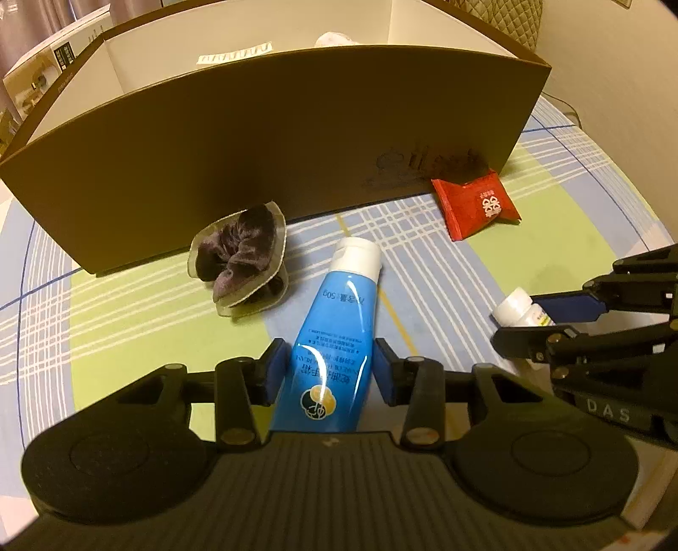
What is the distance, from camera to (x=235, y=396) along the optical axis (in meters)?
0.078

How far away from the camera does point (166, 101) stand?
4.33 inches

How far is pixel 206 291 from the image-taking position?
0.619ft

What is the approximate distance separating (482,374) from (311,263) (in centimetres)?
13.3

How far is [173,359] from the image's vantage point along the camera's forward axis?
0.166m

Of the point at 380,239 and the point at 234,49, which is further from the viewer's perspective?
the point at 234,49

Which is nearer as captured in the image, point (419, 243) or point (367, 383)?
point (367, 383)

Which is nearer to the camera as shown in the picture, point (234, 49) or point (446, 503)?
point (446, 503)

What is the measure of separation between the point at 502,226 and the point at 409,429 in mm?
202

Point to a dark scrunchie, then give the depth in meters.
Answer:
[241, 258], 0.153 meters

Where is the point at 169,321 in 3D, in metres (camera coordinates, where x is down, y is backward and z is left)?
(0.033, -0.178, 0.101)

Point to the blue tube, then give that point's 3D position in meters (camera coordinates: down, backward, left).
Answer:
[339, 339], at (0.033, -0.146, -0.004)

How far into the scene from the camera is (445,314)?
181 mm

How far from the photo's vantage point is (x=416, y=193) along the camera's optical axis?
22.4 cm

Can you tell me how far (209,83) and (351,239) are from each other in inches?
4.35

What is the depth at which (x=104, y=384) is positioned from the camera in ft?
0.505

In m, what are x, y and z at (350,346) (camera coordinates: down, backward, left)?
(0.036, -0.145, -0.009)

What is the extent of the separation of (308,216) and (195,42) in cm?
25.9

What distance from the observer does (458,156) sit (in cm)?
19.9
